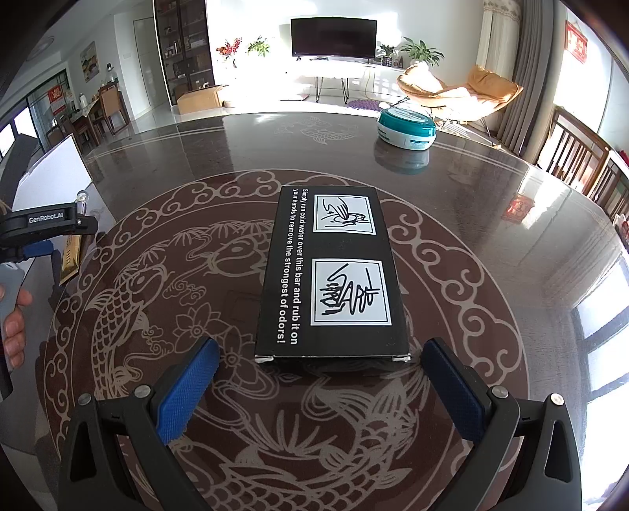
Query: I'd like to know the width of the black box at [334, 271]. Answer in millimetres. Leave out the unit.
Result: 56
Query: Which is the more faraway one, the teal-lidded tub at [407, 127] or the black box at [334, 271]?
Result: teal-lidded tub
